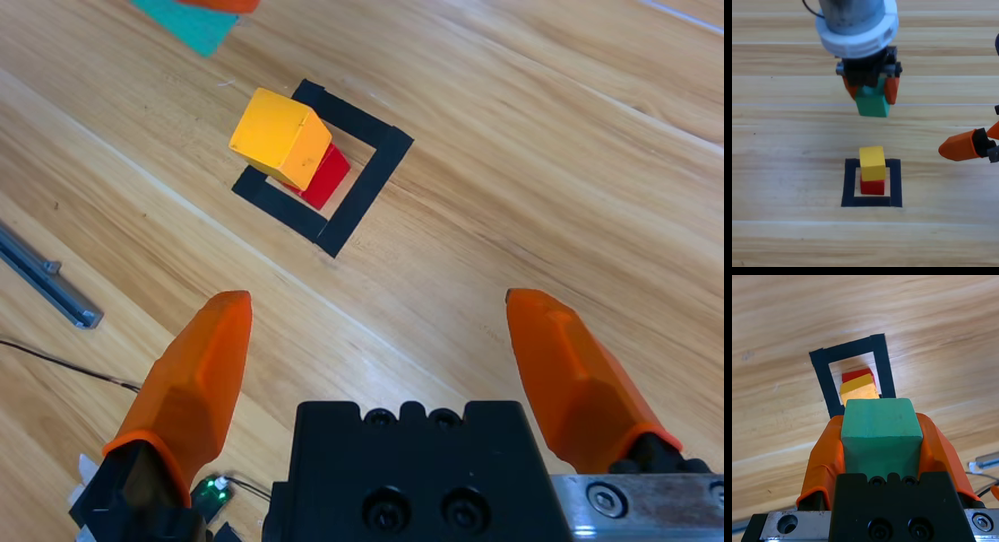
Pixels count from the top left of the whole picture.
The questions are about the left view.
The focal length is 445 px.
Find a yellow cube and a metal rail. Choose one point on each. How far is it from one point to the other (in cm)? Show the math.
Yellow cube: at (280, 137), depth ≈ 25.0 cm
Metal rail: at (44, 277), depth ≈ 35.8 cm
Difference across the image ≈ 22.7 cm
Depth difference = 35.8 − 25.0 = 10.8 cm
Distance = √(difference across the image² + depth difference²) = √(22.7² + 10.8²) = 25.1 cm
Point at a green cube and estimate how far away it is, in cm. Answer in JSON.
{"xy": [187, 24], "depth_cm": 37.0}
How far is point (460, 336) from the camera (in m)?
0.294
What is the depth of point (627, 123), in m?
0.284
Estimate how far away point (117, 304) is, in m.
0.357
